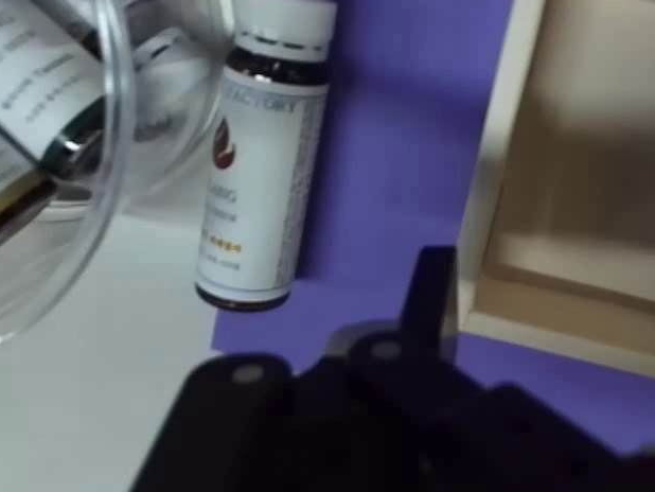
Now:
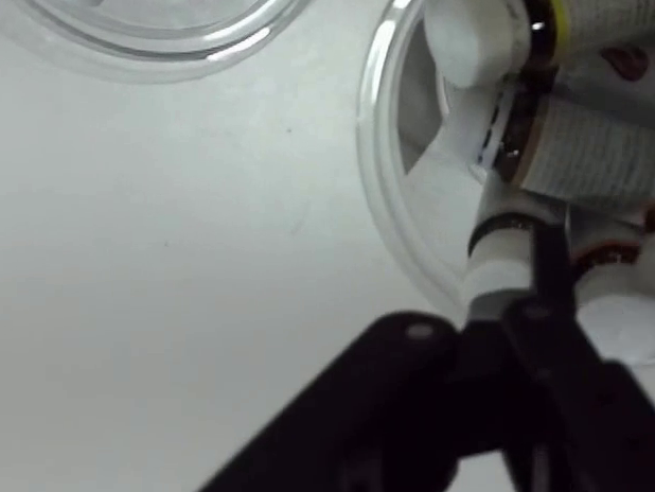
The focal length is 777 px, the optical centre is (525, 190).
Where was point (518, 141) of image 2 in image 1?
out of view
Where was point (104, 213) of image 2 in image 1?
out of view
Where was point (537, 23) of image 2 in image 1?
out of view
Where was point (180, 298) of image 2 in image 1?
out of view
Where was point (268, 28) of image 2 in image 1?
out of view
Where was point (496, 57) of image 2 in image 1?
out of view
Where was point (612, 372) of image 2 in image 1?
on the gripper
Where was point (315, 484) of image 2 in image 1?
on the gripper
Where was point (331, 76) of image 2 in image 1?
out of view
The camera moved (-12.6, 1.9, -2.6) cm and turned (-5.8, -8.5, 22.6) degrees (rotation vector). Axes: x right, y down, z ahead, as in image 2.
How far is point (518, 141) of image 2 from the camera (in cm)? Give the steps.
In image 1: out of view, so can't triangulate
Estimated depth ~ 18.3 cm
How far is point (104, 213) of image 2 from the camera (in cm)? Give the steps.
In image 1: out of view, so can't triangulate
Estimated depth ~ 25.8 cm
